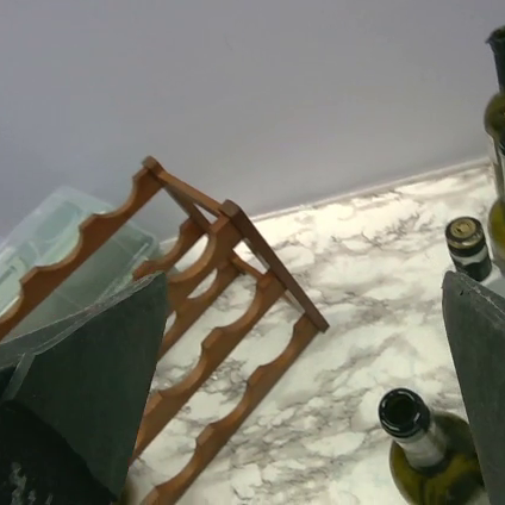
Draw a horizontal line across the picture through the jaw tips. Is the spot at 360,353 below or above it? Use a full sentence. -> The spot at 360,353 appears below the jaw tips in the picture.
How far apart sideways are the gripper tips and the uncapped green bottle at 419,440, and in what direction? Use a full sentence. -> Compared with the fingertips, the uncapped green bottle at 419,440 sits off to the side by 6.4 cm right.
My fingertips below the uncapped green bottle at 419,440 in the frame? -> No.
